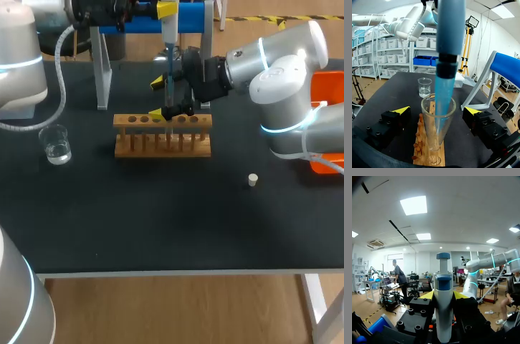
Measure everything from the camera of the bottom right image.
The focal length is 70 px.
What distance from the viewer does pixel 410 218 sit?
1.863m

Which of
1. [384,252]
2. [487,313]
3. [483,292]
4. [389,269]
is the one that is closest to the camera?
[487,313]

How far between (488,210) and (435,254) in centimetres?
449.1

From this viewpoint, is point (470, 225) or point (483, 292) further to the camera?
point (483, 292)

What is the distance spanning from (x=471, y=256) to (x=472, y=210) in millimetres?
4720

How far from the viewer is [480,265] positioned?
0.524 meters

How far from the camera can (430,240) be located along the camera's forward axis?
3.664 metres

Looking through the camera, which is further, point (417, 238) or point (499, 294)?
point (417, 238)

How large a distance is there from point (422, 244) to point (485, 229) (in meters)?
3.146

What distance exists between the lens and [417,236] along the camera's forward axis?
3033mm

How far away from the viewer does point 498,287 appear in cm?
273.3

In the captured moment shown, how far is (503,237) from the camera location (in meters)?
2.549

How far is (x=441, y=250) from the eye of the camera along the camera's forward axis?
519.2 centimetres

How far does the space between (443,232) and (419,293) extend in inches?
95.53

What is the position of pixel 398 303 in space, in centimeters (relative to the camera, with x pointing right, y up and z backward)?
(-136.6, -147.7, -201.7)

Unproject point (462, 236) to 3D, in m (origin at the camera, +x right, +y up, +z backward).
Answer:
(1.244, 1.118, -3.240)

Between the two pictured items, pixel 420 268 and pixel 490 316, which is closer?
pixel 490 316

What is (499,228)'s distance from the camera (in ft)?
6.449

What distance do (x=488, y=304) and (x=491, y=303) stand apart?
0.112m

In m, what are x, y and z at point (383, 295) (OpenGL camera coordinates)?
(-1.834, -1.163, -1.887)

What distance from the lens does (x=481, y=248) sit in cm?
468.6

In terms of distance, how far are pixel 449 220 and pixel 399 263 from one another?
15.461ft

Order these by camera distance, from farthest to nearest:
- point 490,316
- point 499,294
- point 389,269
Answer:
point 389,269 > point 499,294 > point 490,316
